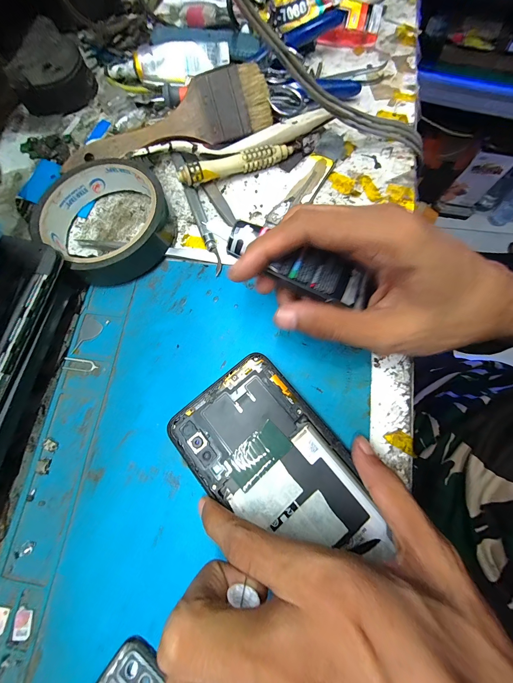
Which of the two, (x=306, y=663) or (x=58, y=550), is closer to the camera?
(x=306, y=663)

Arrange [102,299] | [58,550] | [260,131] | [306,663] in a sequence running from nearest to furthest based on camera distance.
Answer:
[306,663] → [58,550] → [102,299] → [260,131]

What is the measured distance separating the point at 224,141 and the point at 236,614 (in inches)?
10.92

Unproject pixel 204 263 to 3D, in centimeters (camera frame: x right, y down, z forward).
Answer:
(-3.8, -5.7, 19.4)

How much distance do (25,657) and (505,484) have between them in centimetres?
37.3

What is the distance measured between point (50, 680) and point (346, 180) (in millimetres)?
352

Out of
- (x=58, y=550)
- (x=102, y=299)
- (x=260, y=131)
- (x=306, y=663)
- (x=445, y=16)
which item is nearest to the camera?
(x=306, y=663)

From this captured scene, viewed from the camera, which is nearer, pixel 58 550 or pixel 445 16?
pixel 58 550

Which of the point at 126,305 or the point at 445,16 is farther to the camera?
the point at 445,16

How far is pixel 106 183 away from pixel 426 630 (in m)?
0.298

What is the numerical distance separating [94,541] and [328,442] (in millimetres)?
142

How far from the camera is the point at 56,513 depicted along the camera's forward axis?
0.153 metres

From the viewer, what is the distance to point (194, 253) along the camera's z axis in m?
0.197

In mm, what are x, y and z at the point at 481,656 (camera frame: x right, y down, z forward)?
(72, 101, 86)

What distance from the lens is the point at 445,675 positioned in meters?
0.078

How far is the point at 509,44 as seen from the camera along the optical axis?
762mm

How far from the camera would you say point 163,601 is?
0.453ft

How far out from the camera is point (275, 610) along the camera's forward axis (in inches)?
3.61

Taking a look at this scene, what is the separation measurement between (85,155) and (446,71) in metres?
1.057

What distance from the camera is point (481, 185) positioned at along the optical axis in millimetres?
1063

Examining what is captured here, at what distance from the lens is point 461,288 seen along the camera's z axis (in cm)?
12.0

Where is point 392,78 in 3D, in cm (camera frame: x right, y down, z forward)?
(12.3, -23.7, 24.0)

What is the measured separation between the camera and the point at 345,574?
0.090 metres
